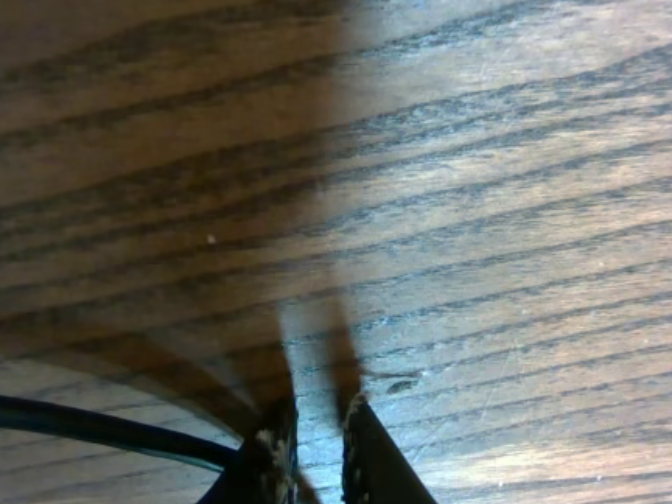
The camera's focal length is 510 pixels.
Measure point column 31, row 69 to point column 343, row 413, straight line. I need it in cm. Roughly 7.6 cm.
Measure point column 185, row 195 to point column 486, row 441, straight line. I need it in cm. Roughly 7.9 cm.
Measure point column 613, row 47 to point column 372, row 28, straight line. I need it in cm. Roughly 3.5 cm.
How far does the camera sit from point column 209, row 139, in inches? Roughly 2.8 in.
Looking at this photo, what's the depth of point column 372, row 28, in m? Roughly 0.067 m.
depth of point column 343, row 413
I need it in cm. Roughly 9.7 cm.
